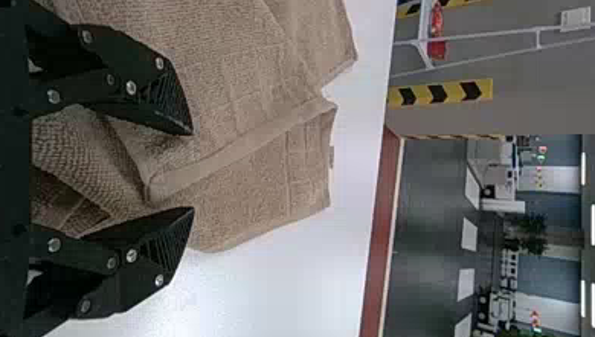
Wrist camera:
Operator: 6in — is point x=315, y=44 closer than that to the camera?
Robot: no
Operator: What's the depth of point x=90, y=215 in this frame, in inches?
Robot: about 7.8in
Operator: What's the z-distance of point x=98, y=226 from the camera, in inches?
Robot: about 7.8in
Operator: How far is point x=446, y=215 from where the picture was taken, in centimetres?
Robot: about 469.2cm
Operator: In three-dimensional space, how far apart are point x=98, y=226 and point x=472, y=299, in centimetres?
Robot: about 804.5cm
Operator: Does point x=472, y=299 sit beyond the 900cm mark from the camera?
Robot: no
